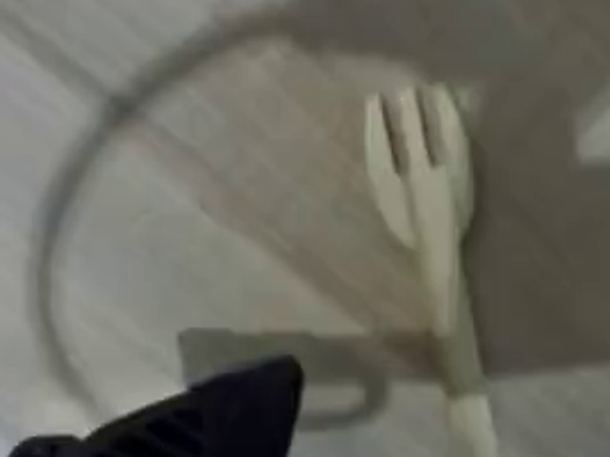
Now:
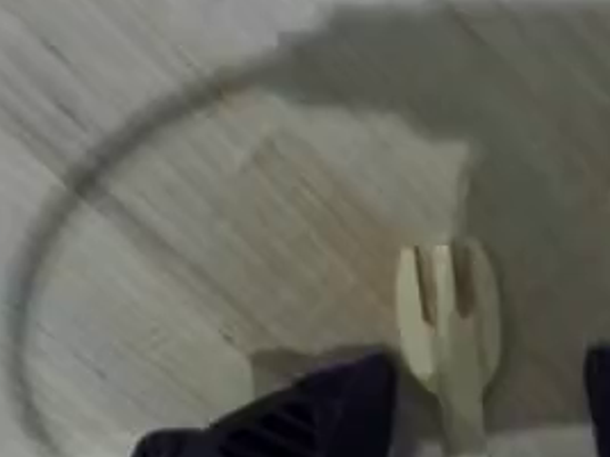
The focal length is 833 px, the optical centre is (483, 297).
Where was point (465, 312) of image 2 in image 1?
[435, 163]
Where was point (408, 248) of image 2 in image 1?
[373, 100]
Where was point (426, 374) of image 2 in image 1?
[401, 224]
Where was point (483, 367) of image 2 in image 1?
[458, 215]
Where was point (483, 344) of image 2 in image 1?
[456, 192]
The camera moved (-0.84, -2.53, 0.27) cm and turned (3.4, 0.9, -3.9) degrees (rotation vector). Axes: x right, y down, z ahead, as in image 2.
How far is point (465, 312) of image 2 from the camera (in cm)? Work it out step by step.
In image 1: (435, 163)
Lens distortion: small
Corrected for the turn = (435, 163) rotated by (-3.4, -0.9, 3.9) degrees = (430, 210)
Shift in y = 210 − 312 = -102 px
Pixels from centre = 210 − 297 = -87 px
Depth = (focal length × move down − pixels from centre × move ahead) / shift = (833 × (-2.53) − (-87) × 0.27) / (-102) = (-2107.49 − (-23.49)) / (-102) = -2084 / (-102) = 20.4 cm
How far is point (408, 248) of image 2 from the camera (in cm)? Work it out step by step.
In image 1: (373, 100)
Lens distortion: small
Corrected for the turn = (373, 100) rotated by (-3.4, -0.9, 3.9) degrees = (373, 144)
Shift in y = 144 − 248 = -104 px
Pixels from centre = 144 − 297 = -153 px
Depth = (focal length × move down − pixels from centre × move ahead) / shift = (833 × (-2.53) − (-153) × 0.27) / (-104) = (-2107.49 − (-41.31)) / (-104) = -2066.18 / (-104) = 19.9 cm
